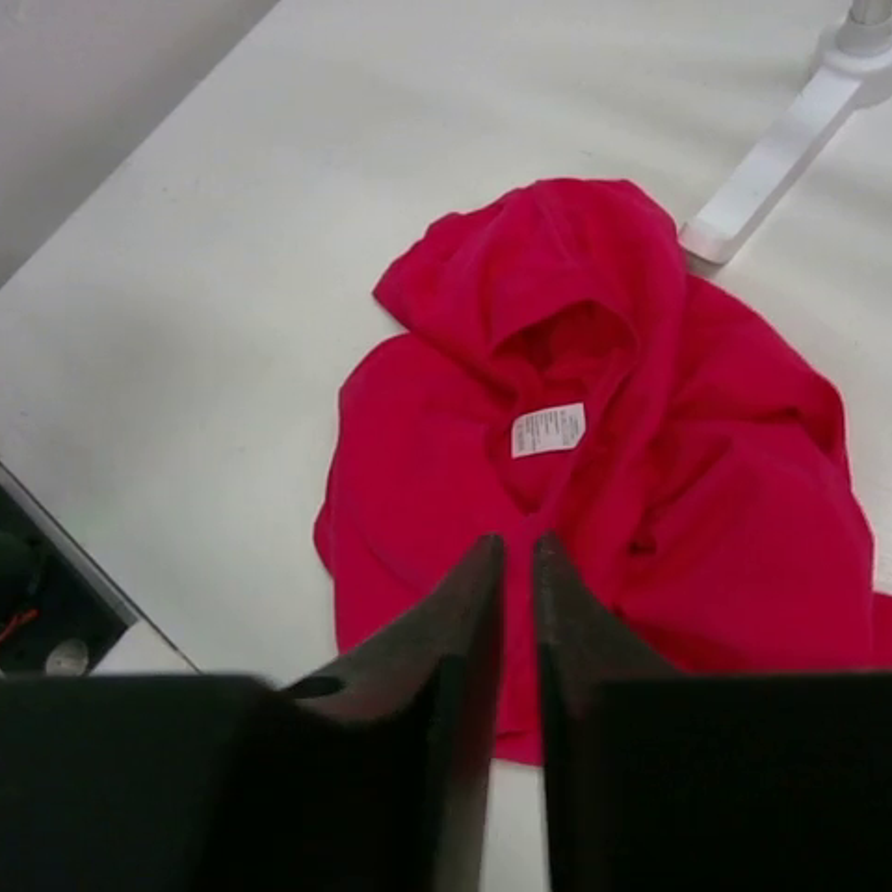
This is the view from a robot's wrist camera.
the red cloth located at 703,511 left or right of hand: Right.
the red cloth located at 703,511 offset from the gripper tips along pointing direction: 10.8 centimetres.
